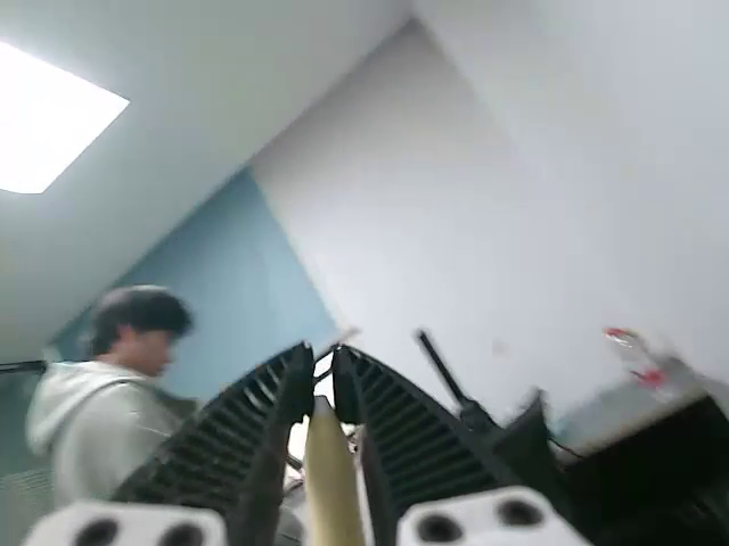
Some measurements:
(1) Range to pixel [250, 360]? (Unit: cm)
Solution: Around 241 cm.
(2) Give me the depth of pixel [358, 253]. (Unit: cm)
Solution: 216 cm.
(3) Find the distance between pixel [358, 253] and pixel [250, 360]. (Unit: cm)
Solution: It's about 75 cm.
